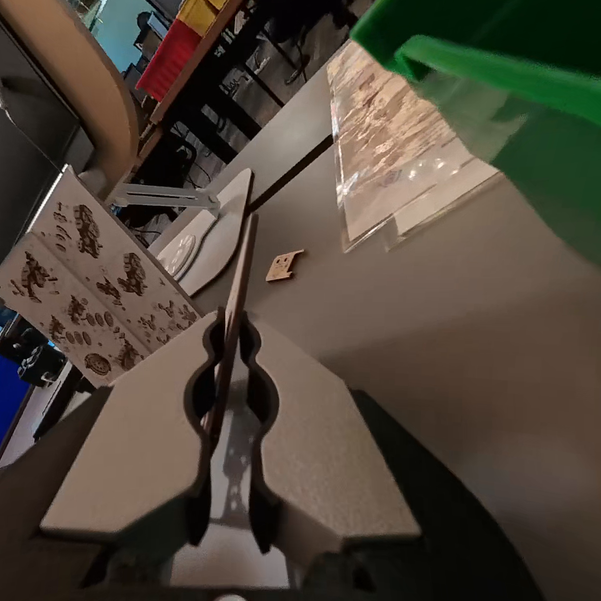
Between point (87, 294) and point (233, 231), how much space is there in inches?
6.01

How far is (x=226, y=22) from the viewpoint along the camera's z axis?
1.373 metres

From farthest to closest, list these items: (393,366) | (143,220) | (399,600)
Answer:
(143,220)
(393,366)
(399,600)

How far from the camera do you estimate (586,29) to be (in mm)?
128

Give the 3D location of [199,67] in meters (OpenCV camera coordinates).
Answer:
(-0.397, -0.863, 1.558)

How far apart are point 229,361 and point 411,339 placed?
0.091 metres

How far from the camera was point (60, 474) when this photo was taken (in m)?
0.063

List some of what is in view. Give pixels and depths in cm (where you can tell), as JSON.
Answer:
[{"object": "clear plastic bag", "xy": [389, 162]}, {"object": "green bin", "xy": [578, 81], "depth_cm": 5.5}]

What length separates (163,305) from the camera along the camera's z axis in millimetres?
315

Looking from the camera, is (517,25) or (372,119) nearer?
(517,25)

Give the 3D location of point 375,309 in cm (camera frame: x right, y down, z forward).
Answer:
(3.5, 0.6, 20.7)

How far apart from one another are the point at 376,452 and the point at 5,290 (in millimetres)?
389

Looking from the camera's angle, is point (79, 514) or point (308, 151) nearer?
point (79, 514)

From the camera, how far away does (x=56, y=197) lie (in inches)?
11.15

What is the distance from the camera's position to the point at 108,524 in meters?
0.056

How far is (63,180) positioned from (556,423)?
1.023 feet

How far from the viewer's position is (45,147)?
11.22 inches

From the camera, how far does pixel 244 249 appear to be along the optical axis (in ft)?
0.477
